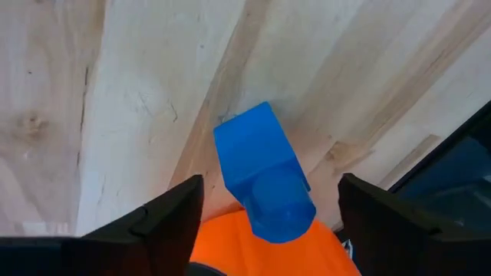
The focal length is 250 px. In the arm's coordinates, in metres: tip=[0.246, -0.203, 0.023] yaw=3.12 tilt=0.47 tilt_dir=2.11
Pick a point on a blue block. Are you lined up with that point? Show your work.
Blue block: pixel (261, 176)
Going straight down, the gripper lands at: (270, 183)
Gap right in the image ≈ -0.006 m
Gap up in the image ≈ 0.012 m
Image right, in the arm's axes = (cos(yaw), sin(yaw)) = (cos(3.12), sin(3.12)) = (-1.000, 0.022)
Image up, in the arm's axes = (-sin(yaw), cos(yaw)) = (-0.022, -1.000)
Move = gap right × image right + gap up × image up = -0.006 × (-1.000, 0.022) + 0.012 × (-0.022, -1.000) = (0.006, -0.012) m
Target = tip + move = (0.246, -0.203) + (0.006, -0.012) = (0.252, -0.215) m
Distance to move = √(0.006² + (-0.012)²) = 0.013 m
Lined up (within 0.02 m)? 0.013 < 0.02, so yes
